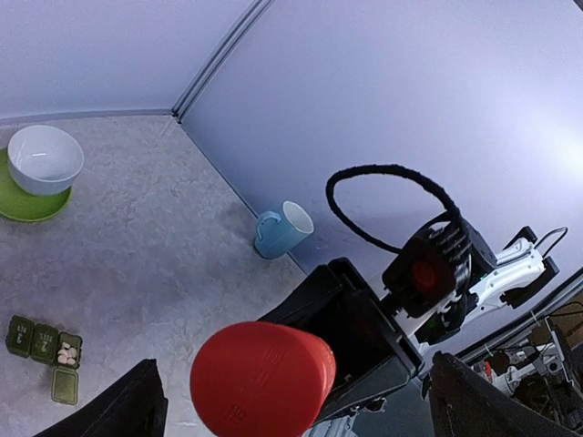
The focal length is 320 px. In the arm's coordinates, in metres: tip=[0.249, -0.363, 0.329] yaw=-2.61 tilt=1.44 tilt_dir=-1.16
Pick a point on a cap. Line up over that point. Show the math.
Cap: at (262, 377)
Where the gripper would land: (260, 395)
Gap right in the picture ~ -0.001 m
Gap up in the picture ~ 0.006 m
Picture right, in the arm's axes = (cos(yaw), sin(yaw)) = (cos(-2.61), sin(-2.61)) = (-0.862, -0.507)
Picture up, in the arm's axes = (-sin(yaw), cos(yaw)) = (0.507, -0.862)
Move = gap right * picture right + gap up * picture up = -0.001 * (-0.862, -0.507) + 0.006 * (0.507, -0.862) = (0.004, -0.005) m
Target = tip + move = (0.249, -0.363) + (0.004, -0.005) = (0.253, -0.368) m
Length of the move = sqrt(0.004**2 + (-0.005)**2) = 0.006 m
Lined up already (within 0.02 m)? 0.006 < 0.02, so yes
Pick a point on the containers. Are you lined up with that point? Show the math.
Containers: at (43, 345)
Where the gripper would land: (260, 395)
Gap right in the picture ~ -0.101 m
Gap up in the picture ~ 0.081 m
Picture right, in the arm's axes = (cos(yaw), sin(yaw)) = (cos(-2.61), sin(-2.61)) = (-0.862, -0.507)
Picture up, in the arm's axes = (-sin(yaw), cos(yaw)) = (0.507, -0.862)
Move = gap right * picture right + gap up * picture up = -0.101 * (-0.862, -0.507) + 0.081 * (0.507, -0.862) = (0.128, -0.019) m
Target = tip + move = (0.249, -0.363) + (0.128, -0.019) = (0.377, -0.382) m
Length of the move = sqrt(0.128**2 + (-0.019)**2) = 0.129 m
Lined up (within 0.02 m)? 0.129 >= 0.02, so no
